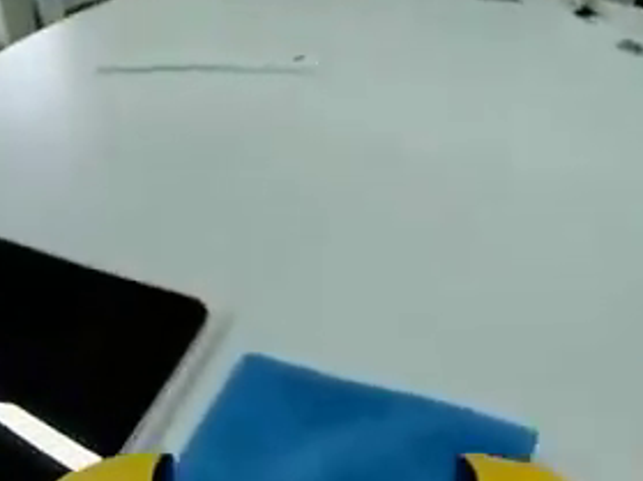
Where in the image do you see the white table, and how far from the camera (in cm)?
(448,187), 28.1 cm

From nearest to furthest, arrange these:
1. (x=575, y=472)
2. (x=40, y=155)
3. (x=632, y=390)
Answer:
(x=575, y=472) → (x=632, y=390) → (x=40, y=155)

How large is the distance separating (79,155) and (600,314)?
0.374 metres

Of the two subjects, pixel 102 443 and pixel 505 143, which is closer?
pixel 102 443

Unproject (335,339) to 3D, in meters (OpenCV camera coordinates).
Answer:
(0.006, 0.041, 0.200)

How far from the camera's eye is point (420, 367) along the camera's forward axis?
0.187 metres

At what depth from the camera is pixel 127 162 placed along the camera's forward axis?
13.16 inches

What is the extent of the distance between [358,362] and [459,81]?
1.011 ft

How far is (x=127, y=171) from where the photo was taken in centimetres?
32.3

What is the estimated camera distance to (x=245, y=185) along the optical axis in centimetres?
29.6

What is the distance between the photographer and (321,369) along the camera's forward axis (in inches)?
7.44

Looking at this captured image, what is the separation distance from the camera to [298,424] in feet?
0.517

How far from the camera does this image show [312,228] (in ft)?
0.850

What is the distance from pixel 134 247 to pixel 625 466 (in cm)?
26.0

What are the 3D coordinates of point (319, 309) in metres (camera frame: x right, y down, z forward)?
(-0.001, 0.031, 0.214)

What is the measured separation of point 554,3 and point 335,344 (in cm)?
77.3

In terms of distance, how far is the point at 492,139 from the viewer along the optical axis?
0.324m

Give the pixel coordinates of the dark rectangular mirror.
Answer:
[14, 371]

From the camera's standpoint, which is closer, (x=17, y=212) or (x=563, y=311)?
(x=563, y=311)
